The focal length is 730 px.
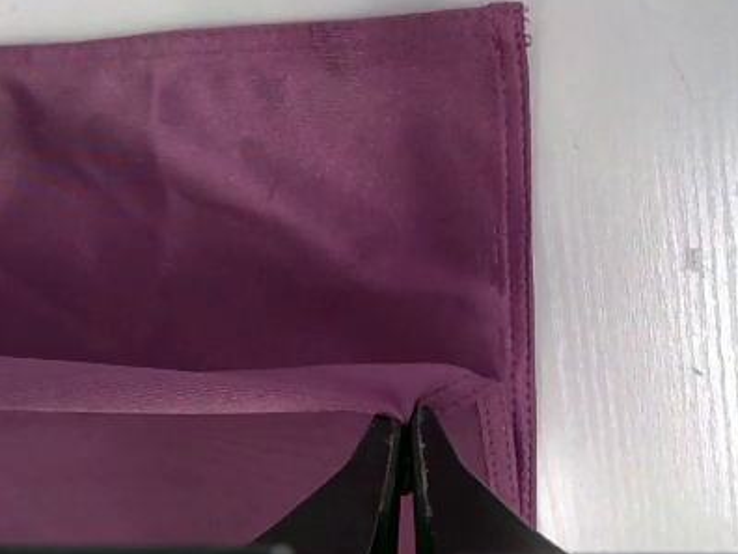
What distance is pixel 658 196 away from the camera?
0.170 m

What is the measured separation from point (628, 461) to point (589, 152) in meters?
0.080

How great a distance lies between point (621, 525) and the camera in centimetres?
18.7

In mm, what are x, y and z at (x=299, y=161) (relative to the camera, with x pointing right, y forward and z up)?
(-17, 189, 29)

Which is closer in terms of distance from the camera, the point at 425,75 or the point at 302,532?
the point at 302,532

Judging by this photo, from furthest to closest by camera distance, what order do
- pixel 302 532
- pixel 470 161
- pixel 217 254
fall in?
1. pixel 217 254
2. pixel 470 161
3. pixel 302 532

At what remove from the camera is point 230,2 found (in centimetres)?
18.7

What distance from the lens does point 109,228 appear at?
0.206 metres

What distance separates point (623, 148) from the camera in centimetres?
17.0

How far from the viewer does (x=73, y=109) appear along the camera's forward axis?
0.202 meters

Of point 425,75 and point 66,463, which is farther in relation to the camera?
point 66,463

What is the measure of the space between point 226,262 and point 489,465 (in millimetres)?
87

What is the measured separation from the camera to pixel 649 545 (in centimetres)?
18.6

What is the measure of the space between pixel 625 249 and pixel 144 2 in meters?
0.135

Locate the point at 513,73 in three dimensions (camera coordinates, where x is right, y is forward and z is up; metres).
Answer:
(0.034, 0.172, 0.047)

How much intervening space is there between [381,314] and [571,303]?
0.048 meters

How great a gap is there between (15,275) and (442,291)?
123mm

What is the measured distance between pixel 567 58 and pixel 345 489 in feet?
0.385

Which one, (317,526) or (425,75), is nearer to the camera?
(317,526)

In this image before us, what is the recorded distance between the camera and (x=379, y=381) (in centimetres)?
17.5

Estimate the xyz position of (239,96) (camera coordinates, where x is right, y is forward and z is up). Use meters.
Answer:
(-0.032, 0.190, 0.045)

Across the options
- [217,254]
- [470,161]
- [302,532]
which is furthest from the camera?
[217,254]

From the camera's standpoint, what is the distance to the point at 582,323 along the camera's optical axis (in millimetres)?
179
